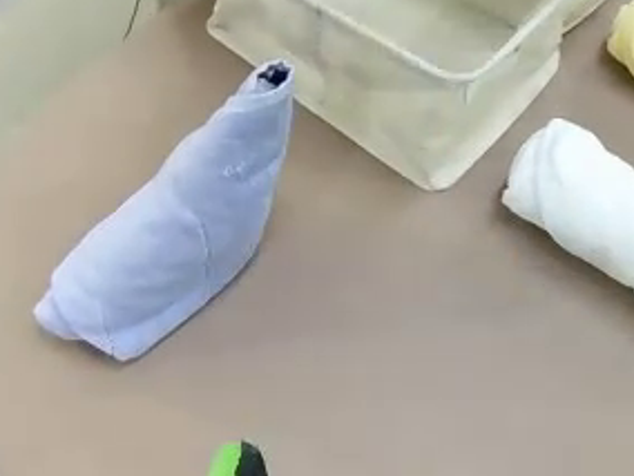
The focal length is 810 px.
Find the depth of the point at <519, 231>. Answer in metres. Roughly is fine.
0.66 m
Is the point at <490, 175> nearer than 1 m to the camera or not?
yes
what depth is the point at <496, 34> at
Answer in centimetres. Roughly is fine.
75 cm
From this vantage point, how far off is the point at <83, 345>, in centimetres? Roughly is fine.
60 cm
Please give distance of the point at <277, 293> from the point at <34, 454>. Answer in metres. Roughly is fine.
0.22 m
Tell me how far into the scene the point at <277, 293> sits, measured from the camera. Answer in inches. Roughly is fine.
25 in
